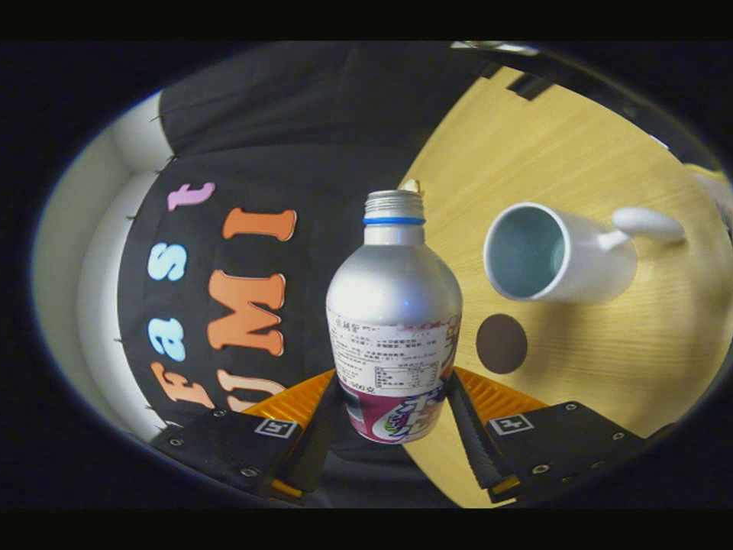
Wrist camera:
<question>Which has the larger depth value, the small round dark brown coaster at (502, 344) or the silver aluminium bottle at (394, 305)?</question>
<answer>My answer is the small round dark brown coaster.</answer>
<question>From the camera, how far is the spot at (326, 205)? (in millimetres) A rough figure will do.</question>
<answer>Depth: 686 mm.</answer>
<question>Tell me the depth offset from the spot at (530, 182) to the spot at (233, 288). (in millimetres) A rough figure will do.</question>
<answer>by 465 mm</answer>
